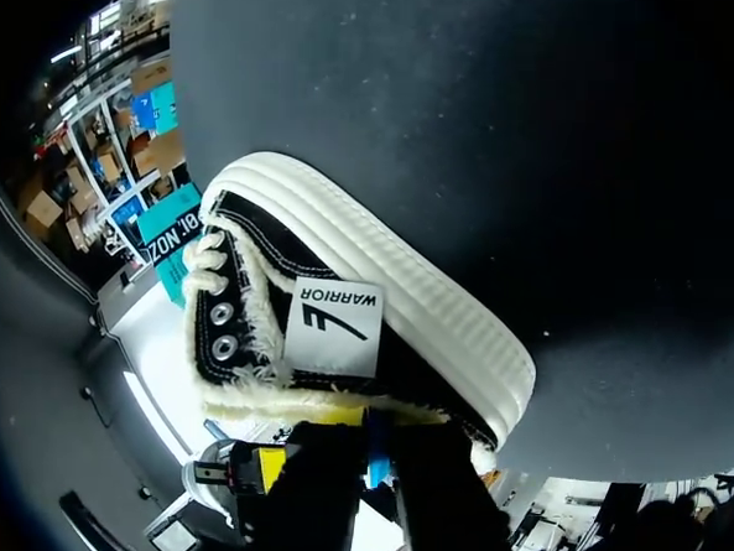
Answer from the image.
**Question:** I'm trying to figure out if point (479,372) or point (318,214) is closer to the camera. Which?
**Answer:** Point (479,372).

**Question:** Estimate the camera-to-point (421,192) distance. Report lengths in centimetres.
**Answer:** 9.3 centimeters.

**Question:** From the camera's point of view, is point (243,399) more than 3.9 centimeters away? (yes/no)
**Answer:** Yes.

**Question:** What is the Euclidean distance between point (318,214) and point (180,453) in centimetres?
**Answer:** 343.9 centimeters.

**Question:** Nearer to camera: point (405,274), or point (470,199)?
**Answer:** Point (470,199).

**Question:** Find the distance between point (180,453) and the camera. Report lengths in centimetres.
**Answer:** 187.0 centimeters.

